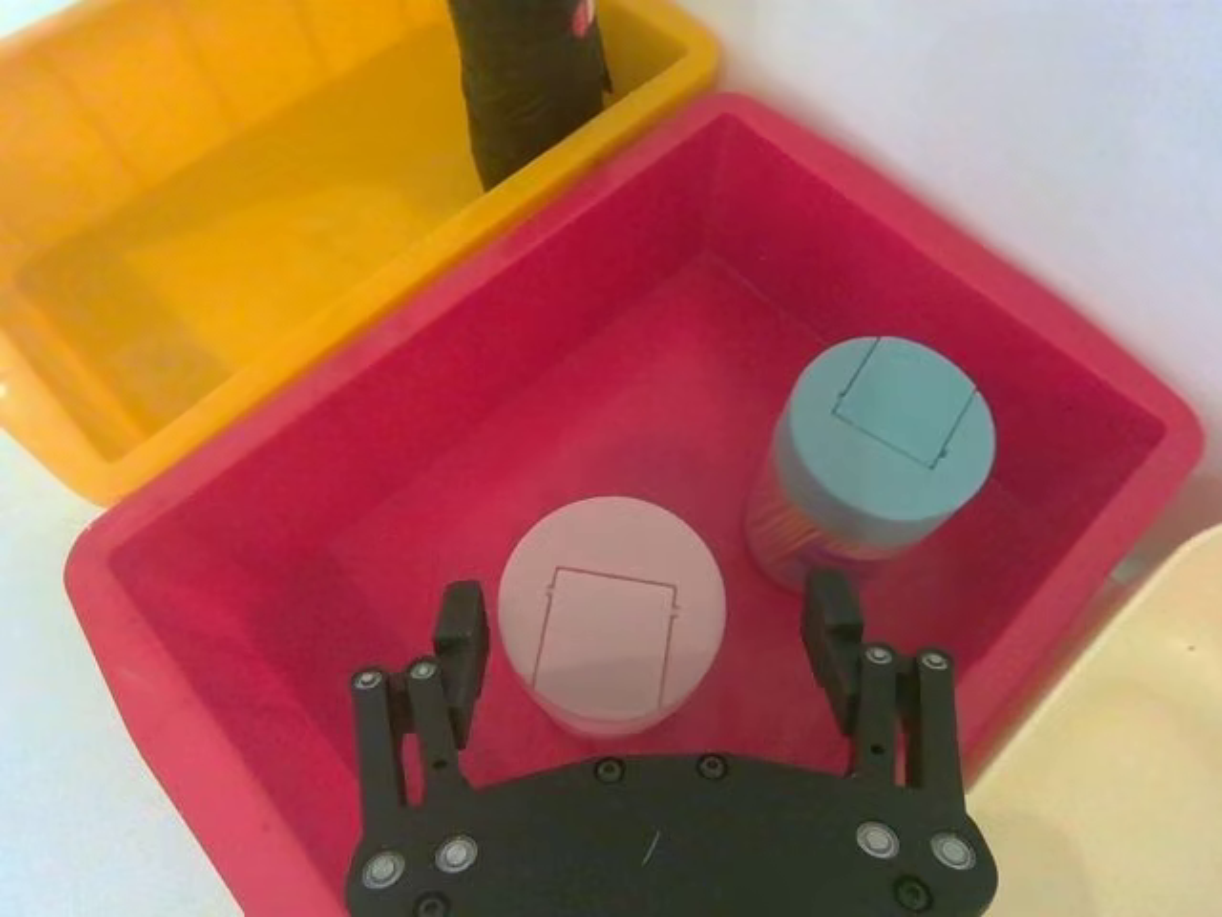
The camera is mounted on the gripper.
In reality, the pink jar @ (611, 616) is 4.8 cm wide.
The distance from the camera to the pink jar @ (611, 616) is 15.9 cm.
